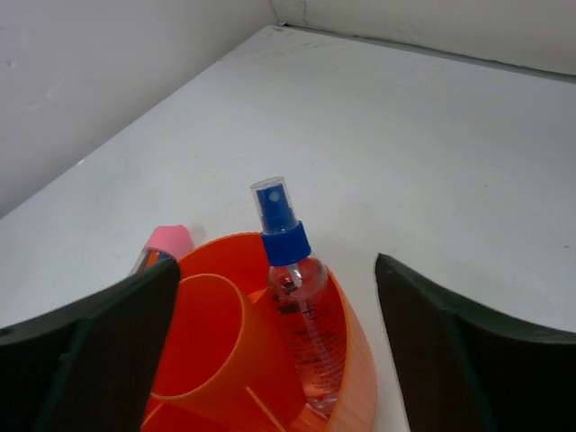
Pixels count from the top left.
1. Say the depth of point (146,128). (in cm) Just the number.
61.5
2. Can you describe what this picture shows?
Two dark gripper fingers are on either side of a red-orange holder containing a clear bottle with a blue spray top, with a pink-topped item behind it, on a plain white surface.
3. need distance point (367,76) to the central cup at (211,337)
(in cm) Just the number.
39.1
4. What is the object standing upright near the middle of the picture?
A clear spray bottle with a blue top
5. Depth-wise, which is further back, the central cup at (211,337) or point (434,114)?
point (434,114)
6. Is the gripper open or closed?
It's open.
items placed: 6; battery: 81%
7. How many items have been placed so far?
6 items
